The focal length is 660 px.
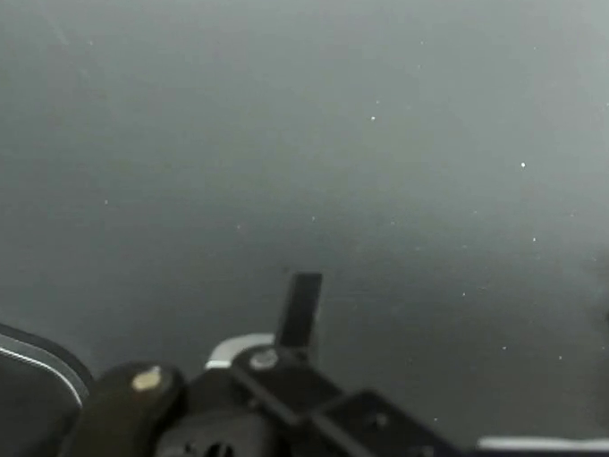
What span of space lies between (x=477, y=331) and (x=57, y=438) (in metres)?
0.378

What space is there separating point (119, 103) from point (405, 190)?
246 millimetres

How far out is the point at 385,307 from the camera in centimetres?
54.3

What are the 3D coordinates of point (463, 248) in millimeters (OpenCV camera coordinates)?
(128, 16, 514)

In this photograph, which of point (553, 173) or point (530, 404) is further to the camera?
point (530, 404)

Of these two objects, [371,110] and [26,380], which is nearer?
[371,110]

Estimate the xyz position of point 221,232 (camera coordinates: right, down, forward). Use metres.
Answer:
(-0.069, 0.004, 0.566)

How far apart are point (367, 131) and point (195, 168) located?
148mm

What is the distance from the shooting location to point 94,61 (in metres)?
0.556

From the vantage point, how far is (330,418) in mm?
92

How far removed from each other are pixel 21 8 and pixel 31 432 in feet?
1.143

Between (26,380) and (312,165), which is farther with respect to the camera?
(26,380)

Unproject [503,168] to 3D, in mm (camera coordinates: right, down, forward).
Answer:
(153, -46, 491)

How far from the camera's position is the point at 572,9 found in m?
0.452

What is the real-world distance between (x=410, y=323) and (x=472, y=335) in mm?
53

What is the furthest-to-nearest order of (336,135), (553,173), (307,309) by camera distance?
(336,135)
(553,173)
(307,309)

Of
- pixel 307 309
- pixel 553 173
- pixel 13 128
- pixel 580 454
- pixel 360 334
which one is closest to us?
pixel 580 454

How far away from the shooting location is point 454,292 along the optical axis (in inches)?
20.67

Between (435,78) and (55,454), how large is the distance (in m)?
0.457

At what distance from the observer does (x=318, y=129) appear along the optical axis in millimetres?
522

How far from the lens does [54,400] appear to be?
0.613 m

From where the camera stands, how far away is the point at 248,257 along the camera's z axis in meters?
0.565

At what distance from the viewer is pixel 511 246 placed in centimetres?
50.4
